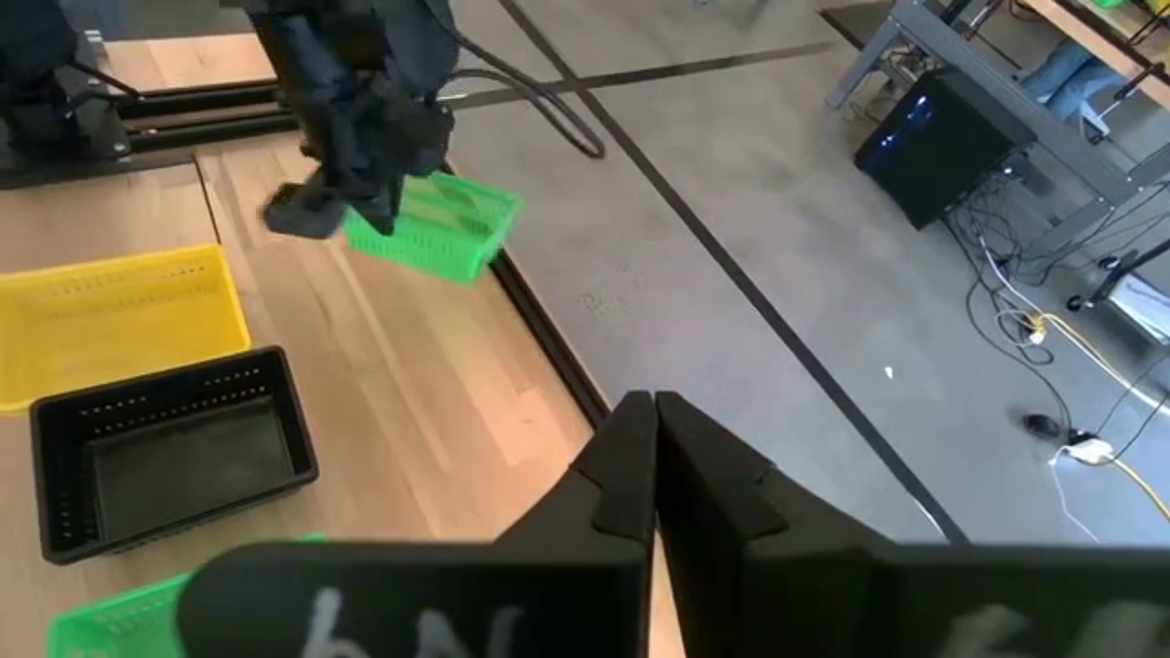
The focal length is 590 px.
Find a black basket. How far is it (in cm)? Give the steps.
Location: (172, 446)
Edges: (147, 375), (185, 529)
Apparent size = √((185 - 147)² + (529 - 375)²) = 159 px
True size ≈ 11.3 cm
Depth = focal length · true size / apparent size = 590 · 11.3 / 159 = 41.9 cm
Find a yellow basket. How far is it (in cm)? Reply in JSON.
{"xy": [106, 320], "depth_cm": 48.4}
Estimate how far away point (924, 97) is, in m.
2.31
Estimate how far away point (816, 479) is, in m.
1.63
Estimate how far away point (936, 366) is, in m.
2.03
